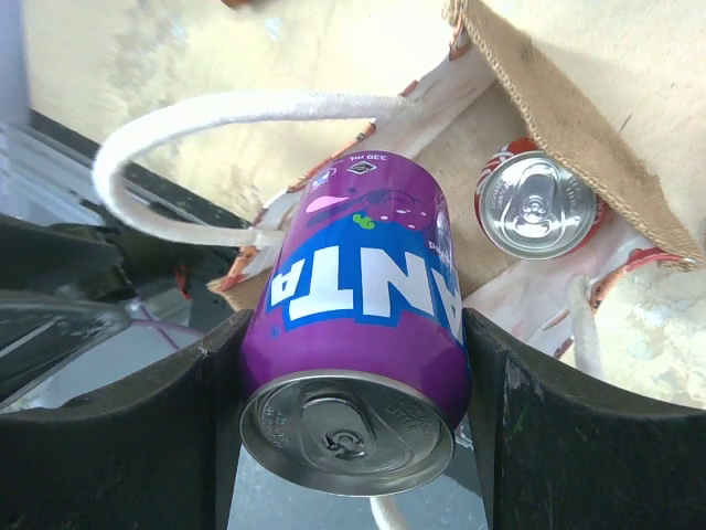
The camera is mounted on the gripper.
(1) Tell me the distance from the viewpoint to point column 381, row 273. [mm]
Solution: 112 millimetres.
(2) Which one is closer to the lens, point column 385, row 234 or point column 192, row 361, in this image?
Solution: Point column 192, row 361.
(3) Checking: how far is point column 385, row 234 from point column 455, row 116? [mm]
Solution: 223 millimetres.
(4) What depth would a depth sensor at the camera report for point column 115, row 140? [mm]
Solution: 146 millimetres.
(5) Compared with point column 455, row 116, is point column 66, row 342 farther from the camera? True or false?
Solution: False.
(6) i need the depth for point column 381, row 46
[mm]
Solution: 329 millimetres.
